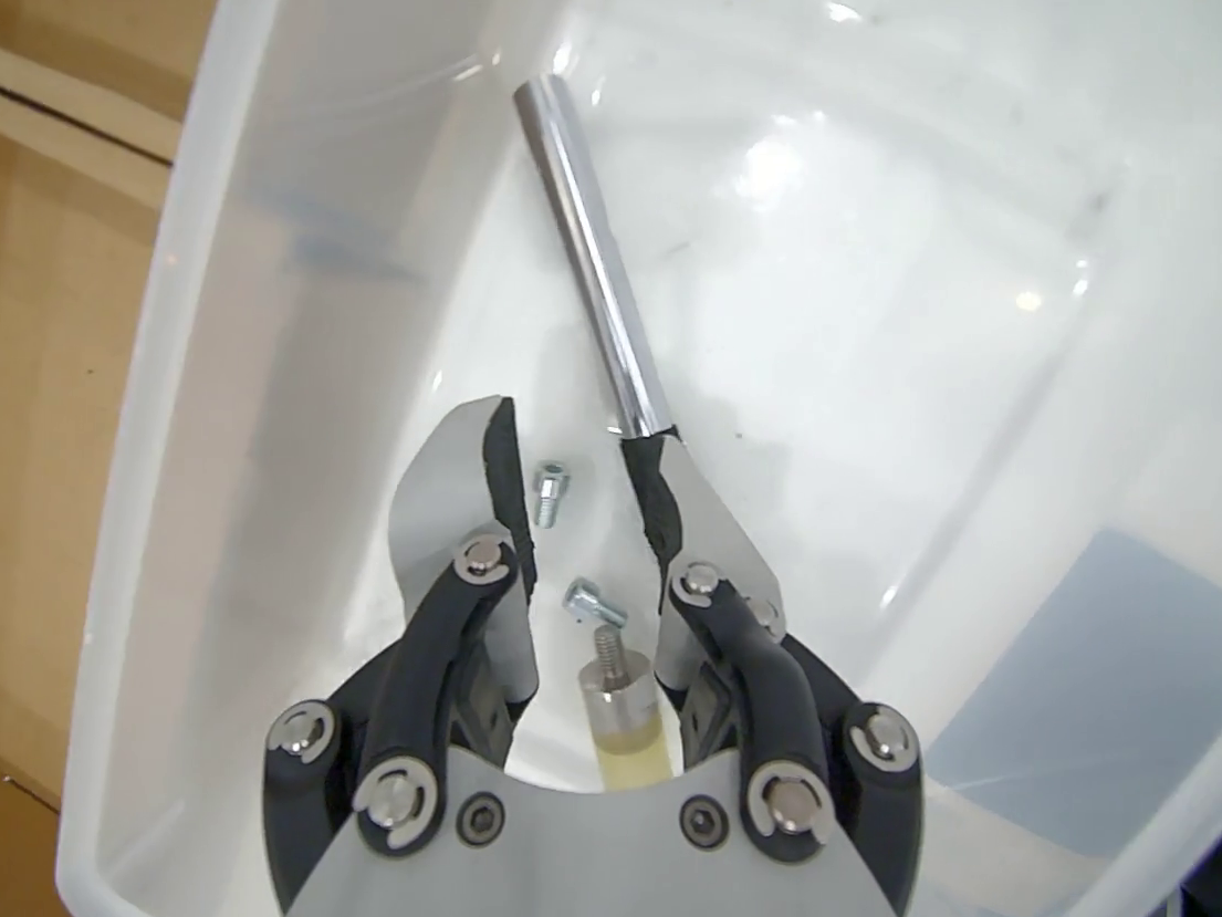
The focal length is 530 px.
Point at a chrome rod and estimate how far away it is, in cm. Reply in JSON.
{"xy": [552, 129], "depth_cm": 14.6}
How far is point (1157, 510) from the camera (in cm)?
15.5
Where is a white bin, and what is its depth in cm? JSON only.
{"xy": [956, 158], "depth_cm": 14.3}
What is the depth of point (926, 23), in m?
0.137
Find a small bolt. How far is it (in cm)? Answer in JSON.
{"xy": [552, 478], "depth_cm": 16.9}
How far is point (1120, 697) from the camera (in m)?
0.169
